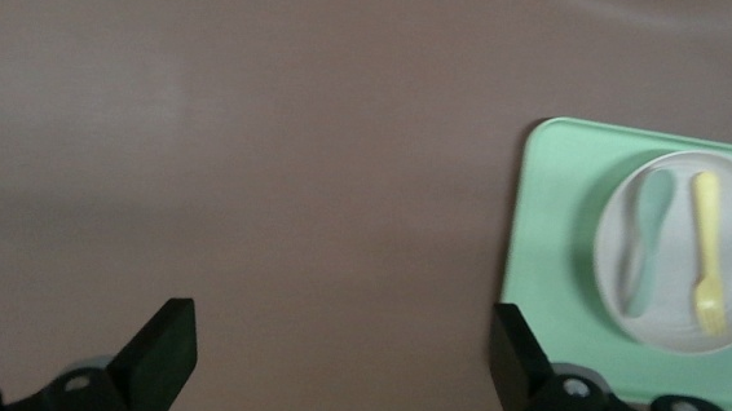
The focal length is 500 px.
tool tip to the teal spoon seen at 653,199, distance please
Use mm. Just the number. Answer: 422
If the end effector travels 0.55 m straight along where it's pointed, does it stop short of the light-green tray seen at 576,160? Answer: no
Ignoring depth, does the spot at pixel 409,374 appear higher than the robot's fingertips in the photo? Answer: no
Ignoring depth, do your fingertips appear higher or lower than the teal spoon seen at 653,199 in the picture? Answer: lower
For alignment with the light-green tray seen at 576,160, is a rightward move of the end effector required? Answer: yes
